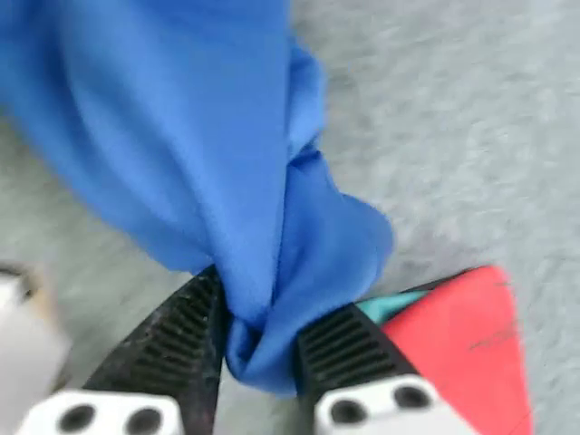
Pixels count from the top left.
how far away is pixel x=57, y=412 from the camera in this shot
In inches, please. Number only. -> 2.8
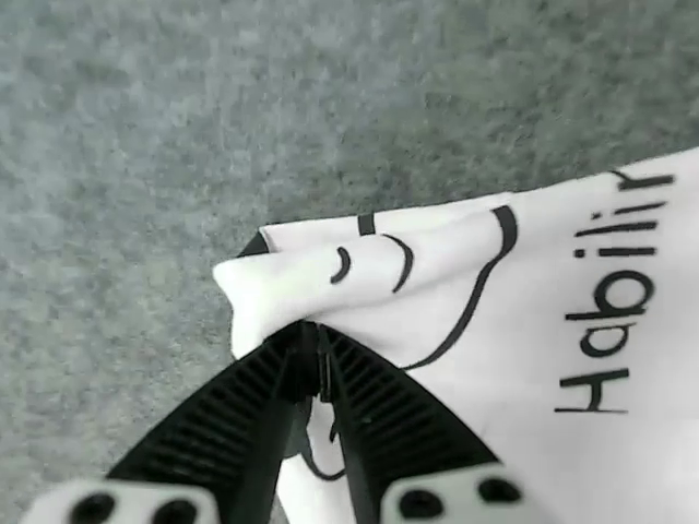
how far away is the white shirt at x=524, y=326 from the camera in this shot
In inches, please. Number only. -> 5.3
